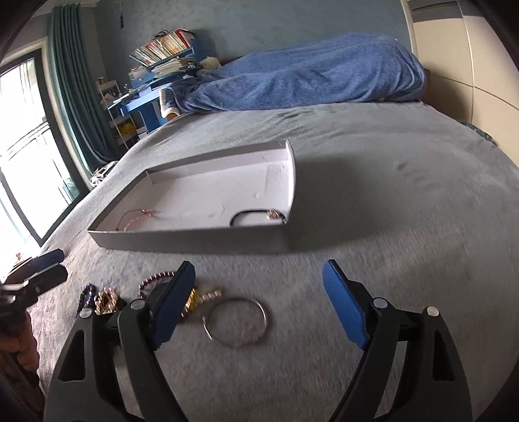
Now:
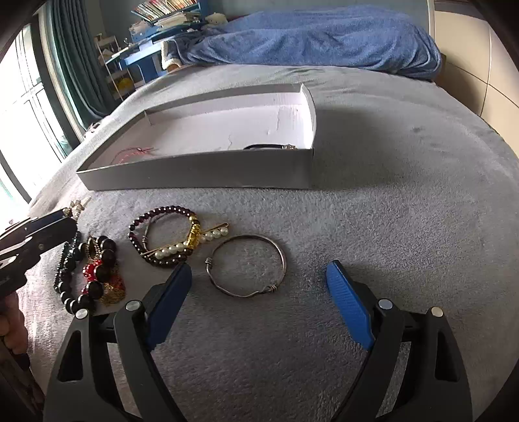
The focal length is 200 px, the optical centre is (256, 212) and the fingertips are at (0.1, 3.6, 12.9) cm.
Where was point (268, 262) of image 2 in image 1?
[253, 319]
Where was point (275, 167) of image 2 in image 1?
[258, 238]
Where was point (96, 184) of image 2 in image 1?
[106, 244]
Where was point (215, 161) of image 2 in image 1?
[209, 235]
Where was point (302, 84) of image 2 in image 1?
[289, 137]
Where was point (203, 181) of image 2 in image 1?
[199, 249]
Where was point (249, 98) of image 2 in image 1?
[240, 157]
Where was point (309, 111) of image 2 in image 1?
[292, 172]
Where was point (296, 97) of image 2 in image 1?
[283, 153]
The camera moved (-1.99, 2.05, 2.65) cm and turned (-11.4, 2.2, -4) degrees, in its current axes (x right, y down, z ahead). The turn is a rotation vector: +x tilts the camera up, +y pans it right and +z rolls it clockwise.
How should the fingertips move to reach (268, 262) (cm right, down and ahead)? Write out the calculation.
In image 1: (253, 319)
Lens distortion: large, but it has little effect on this depth
With the camera's turn undone = (253, 319) rotated by (11.4, -2.2, 4) degrees = (240, 272)
Parallax in x = 240 − 268 = -28 px
Pixels from centre = 240 − 256 = -16 px
Depth = (focal length × move right − pixels from centre × move ahead) / parallax = (200 × (-1.99) − (-16) × 2.65) / (-28) = (-398 − (-42.4)) / (-28) = -355.6 / (-28) = 12.7 cm
Right of the camera = (x − centre x) × depth / focal length = (268 − 256) × 12.7 / 200 = 0.8 cm
Down from the camera = (y − centre y) × depth / focal length = (262 − 212) × 12.7 / 200 = 3.2 cm
Offset = (right, down, depth) − fingertips = (0.8, 3.2, 12.7) − (0.1, 3.6, 12.9) = (0.7, -0.4, -0.2) cm
Is that point where the fingertips would close? yes
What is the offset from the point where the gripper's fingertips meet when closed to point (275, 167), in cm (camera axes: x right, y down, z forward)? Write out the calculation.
In image 1: (258, 238)
Lens distortion: small
With the camera's turn undone = (258, 238) rotated by (11.4, -2.2, 4) degrees = (250, 198)
Parallax in y = 198 − 167 = 31 px
Pixels from centre = 198 − 212 = -14 px
Depth = (focal length × move down − pixels from centre × move ahead) / parallax = (200 × 2.05 − (-14) × 2.65) / 31 = (410 − (-37.1)) / 31 = 447.1 / 31 = 14.4 cm
Right of the camera = (x − centre x) × depth / focal length = (275 − 256) × 14.4 / 200 = 1.4 cm
Down from the camera = (y − centre y) × depth / focal length = (167 − 212) × 14.4 / 200 = -3.2 cm
Offset = (right, down, depth) − fingertips = (1.4, -3.2, 14.4) − (0.1, 3.6, 12.9) = (1.3, -6.8, 1.5) cm
Is that point where the fingertips would close? no
